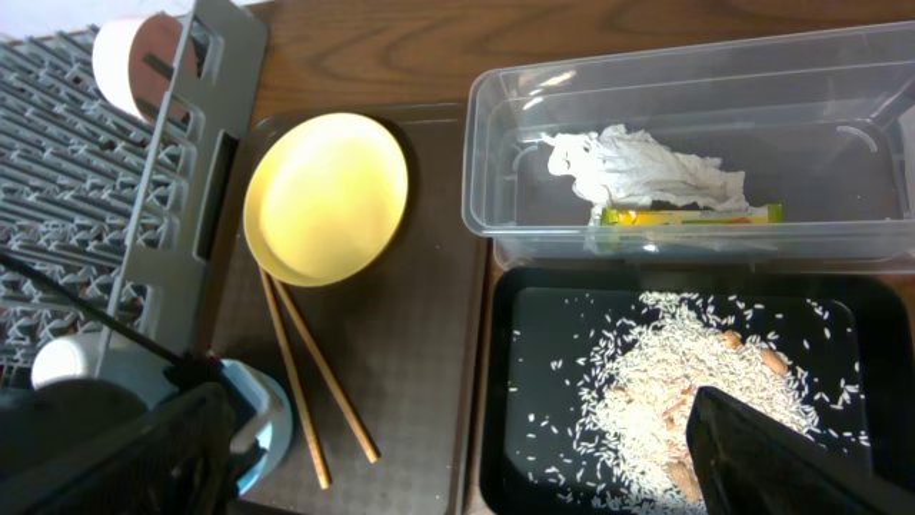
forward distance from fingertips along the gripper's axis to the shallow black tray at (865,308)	21.1 centimetres
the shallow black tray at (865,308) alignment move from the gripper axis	Right: 29.1 centimetres; down: 9.8 centimetres
